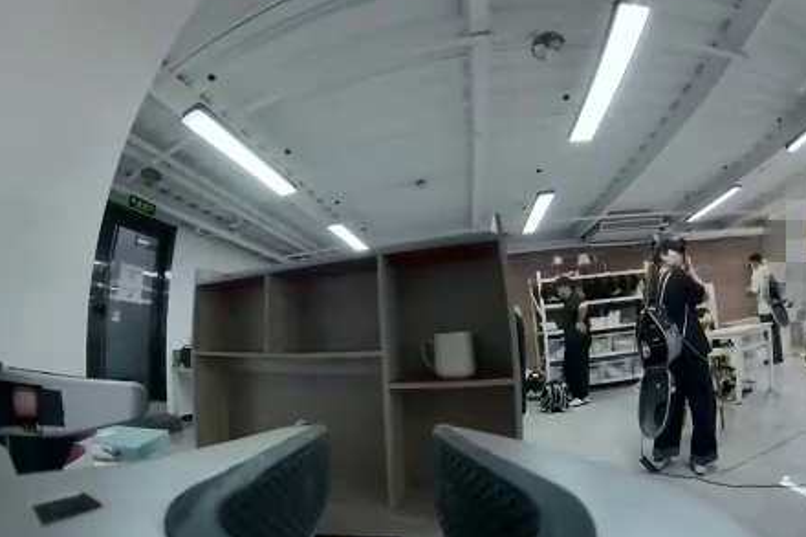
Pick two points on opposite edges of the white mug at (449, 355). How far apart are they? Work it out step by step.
Real size ≈ 9.2 cm
Edges: (449, 332), (449, 378)
Size in the image = 378 - 332 = 46 px
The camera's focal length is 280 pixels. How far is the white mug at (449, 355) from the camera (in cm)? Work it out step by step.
Depth = focal length × real size / size in the image = 280 × 9.2 / 46 = 56.0 cm
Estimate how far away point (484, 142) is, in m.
2.179
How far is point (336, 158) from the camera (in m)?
2.639
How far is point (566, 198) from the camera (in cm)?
336.4
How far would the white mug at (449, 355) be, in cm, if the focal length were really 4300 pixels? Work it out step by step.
Depth = focal length × real size / size in the image = 4300 × 9.2 / 46 = 860.0 cm
